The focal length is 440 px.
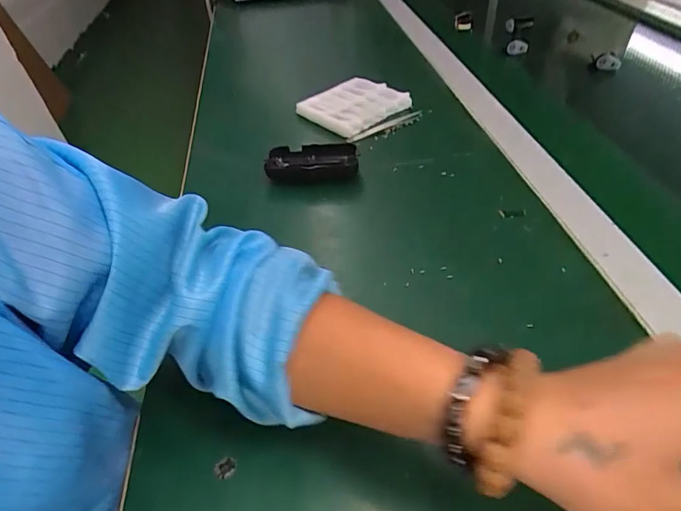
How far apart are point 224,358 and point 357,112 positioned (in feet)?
1.55

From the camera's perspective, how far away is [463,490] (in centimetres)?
27.3

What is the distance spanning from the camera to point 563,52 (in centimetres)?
95.1

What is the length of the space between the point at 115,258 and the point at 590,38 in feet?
3.52

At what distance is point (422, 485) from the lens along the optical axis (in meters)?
0.28

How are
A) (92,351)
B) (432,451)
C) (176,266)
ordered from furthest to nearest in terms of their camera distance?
(432,451) > (176,266) > (92,351)

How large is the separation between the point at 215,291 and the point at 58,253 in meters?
0.08

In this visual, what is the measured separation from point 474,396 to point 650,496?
2.89 inches

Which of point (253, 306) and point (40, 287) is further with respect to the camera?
point (253, 306)

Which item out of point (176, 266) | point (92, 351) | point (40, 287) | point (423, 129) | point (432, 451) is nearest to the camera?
point (40, 287)

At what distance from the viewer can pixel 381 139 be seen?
0.59 m

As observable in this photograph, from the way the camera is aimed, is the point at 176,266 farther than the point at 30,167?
Yes

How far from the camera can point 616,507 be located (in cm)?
17.7

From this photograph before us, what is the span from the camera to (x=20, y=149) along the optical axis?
202 millimetres

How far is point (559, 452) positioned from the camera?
0.18 meters

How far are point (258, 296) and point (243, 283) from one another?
0.51 inches

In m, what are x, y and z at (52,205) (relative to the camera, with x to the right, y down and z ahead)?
(-0.135, -0.023, 0.206)

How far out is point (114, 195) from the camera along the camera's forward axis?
9.10 inches

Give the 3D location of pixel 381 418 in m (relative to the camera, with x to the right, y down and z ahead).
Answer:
(0.022, 0.087, 0.237)

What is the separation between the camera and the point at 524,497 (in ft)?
0.87

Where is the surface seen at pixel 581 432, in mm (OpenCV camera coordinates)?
(99, 73, 181)

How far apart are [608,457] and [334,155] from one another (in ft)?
1.38

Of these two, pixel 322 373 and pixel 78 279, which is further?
pixel 322 373
